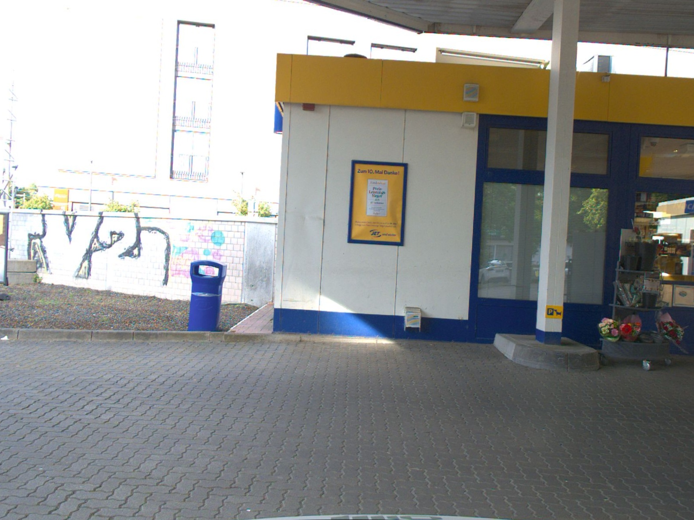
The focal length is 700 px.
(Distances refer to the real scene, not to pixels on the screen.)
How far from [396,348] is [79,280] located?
1126cm

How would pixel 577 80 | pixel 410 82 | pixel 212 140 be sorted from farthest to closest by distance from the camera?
pixel 212 140, pixel 410 82, pixel 577 80

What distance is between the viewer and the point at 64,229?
1783cm

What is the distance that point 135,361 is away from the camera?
7.99m

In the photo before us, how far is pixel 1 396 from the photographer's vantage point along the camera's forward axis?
6.46 meters

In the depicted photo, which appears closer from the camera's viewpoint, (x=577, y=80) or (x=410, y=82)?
(x=577, y=80)

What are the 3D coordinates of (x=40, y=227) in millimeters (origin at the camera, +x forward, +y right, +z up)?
(18446, -8060, 825)

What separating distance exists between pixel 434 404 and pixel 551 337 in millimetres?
2636

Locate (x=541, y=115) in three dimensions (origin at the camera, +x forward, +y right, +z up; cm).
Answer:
(913, 254, 181)

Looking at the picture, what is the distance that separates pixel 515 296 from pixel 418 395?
3.24 meters

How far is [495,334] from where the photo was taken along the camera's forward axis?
9302mm

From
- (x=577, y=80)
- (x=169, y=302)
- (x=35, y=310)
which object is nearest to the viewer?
(x=577, y=80)

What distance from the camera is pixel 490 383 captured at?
7180mm

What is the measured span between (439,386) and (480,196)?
3106 millimetres

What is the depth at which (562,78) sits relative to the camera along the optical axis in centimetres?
830

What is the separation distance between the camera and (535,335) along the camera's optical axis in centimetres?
917

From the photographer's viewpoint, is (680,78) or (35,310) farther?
(35,310)

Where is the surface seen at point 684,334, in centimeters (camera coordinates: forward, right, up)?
(815, 393, -82)

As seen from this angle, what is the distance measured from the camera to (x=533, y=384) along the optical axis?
711cm

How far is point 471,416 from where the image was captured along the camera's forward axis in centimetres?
606

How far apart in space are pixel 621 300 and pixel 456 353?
2.07 meters

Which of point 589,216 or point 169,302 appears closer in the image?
point 589,216

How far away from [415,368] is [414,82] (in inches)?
142
